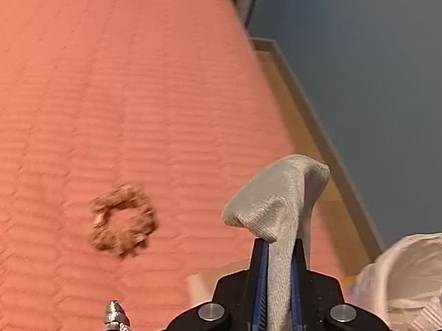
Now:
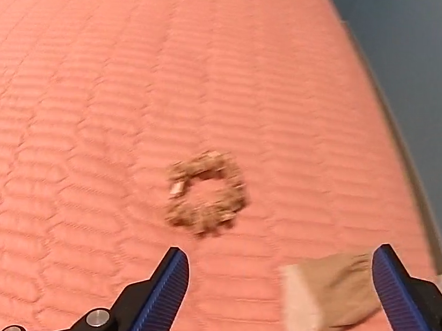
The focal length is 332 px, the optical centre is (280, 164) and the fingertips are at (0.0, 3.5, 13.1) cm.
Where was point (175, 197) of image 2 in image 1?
[98, 226]
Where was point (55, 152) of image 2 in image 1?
[1, 196]
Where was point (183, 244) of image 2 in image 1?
[108, 265]
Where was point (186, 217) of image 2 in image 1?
[107, 242]
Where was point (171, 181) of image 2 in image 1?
[94, 213]
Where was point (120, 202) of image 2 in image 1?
[56, 234]
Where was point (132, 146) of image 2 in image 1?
[62, 187]
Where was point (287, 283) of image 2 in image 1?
[192, 290]
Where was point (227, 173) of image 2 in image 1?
[138, 202]
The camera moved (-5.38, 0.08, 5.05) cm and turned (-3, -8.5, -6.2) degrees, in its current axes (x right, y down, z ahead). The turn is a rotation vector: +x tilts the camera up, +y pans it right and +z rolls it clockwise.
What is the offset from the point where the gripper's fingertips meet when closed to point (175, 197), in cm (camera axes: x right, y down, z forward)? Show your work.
In image 1: (98, 226)
Lens distortion: too large to triangulate
Depth ≈ 27.1 cm
Right of the camera ≈ -8.9 cm
Down from the camera ≈ 2.8 cm
From the fingertips = (right, down, depth) − fingertips = (-8.9, 2.8, 27.1) − (0.0, 3.5, 13.1) = (-8.9, -0.7, 14.0) cm
Between the fingers? no
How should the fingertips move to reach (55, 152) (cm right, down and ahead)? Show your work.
In image 1: (1, 196)
Lens distortion: too large to triangulate
Depth ≈ 26.9 cm
Right of the camera ≈ -22.0 cm
Down from the camera ≈ -1.2 cm
From the fingertips = (right, down, depth) − fingertips = (-22.0, -1.2, 26.9) − (0.0, 3.5, 13.1) = (-22.0, -4.7, 13.8) cm
Between the fingers? no
